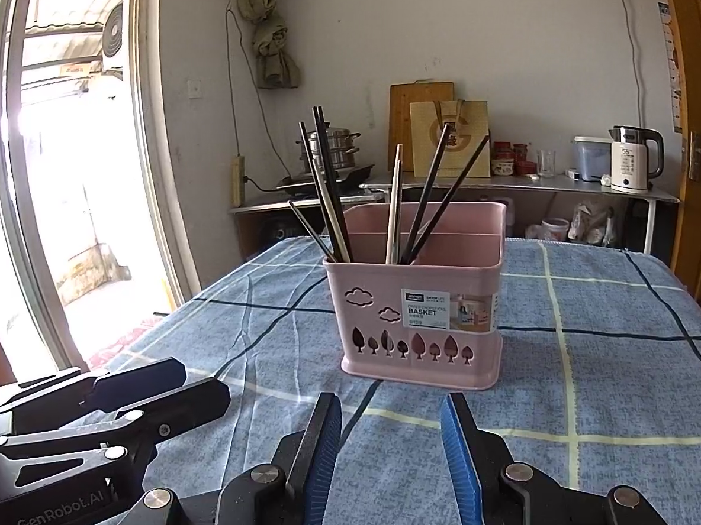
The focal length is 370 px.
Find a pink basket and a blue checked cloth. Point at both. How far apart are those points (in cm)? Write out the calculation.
Pink basket: pixel (421, 323), depth ≈ 29.1 cm
Blue checked cloth: pixel (619, 384), depth ≈ 26.8 cm
Gap in the image plane ≈ 18.3 cm
Depth gap = 29.1 − 26.8 = 2.3 cm
Straight-line distance = √(gap in the image plane² + depth gap²) = √(18.3² + 2.3²) = 18.4 cm
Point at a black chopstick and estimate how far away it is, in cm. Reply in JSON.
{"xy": [451, 192], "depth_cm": 27.4}
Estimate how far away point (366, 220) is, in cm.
35.5
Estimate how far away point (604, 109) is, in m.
1.23
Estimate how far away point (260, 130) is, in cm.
156.3
